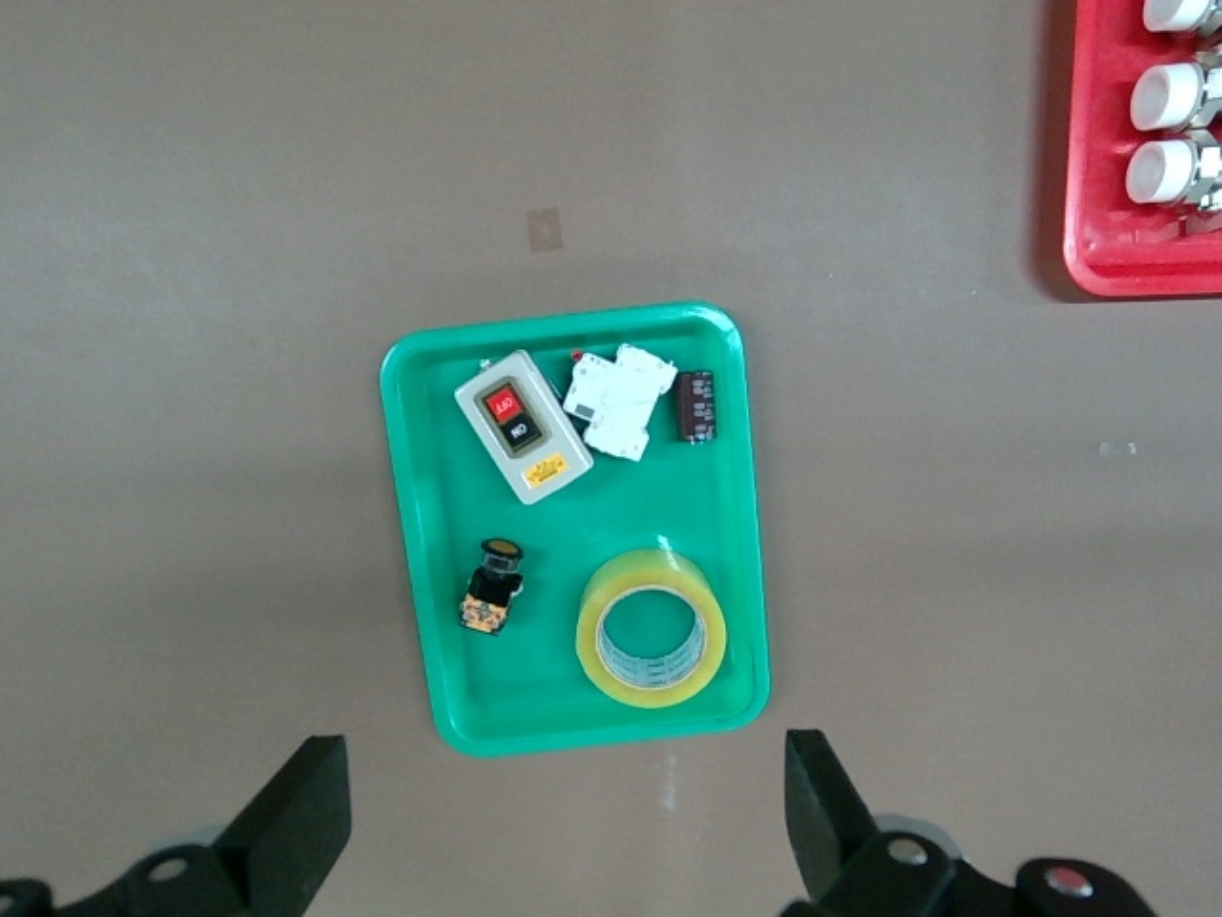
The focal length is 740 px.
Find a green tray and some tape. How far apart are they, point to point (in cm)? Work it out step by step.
Green tray: pixel (510, 692), depth ≈ 60.1 cm
Tape: pixel (676, 677), depth ≈ 56.0 cm
Difference in the image plane ≈ 13.4 cm
Depth difference = 60.1 - 56.0 = 4.1 cm
Distance = √(difference in the image plane² + depth difference²) = √(13.4² + 4.1²) = 14.0 cm
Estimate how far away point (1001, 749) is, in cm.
61.8
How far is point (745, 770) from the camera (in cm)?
61.8
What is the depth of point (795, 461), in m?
0.573
